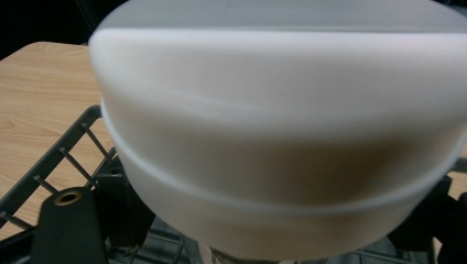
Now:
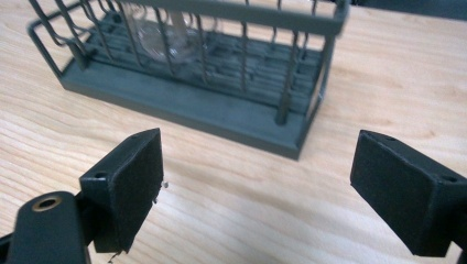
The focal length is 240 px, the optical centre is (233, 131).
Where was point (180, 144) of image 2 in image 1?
out of view
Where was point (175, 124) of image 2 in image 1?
out of view
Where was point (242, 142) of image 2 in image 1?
out of view
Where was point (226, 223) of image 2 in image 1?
out of view
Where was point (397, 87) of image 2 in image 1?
out of view
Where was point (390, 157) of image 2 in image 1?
on the gripper
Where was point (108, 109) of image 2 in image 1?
out of view
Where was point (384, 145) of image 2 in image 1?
on the gripper
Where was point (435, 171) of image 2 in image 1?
on the gripper
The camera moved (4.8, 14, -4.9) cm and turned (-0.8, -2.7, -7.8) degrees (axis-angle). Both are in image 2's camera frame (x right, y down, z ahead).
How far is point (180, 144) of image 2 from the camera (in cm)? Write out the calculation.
Same point in image 1: out of view, so can't triangulate
Depth by eye: about 18.8 cm
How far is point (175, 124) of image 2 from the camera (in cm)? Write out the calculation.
Same point in image 1: out of view, so can't triangulate
Depth by eye: about 20.2 cm
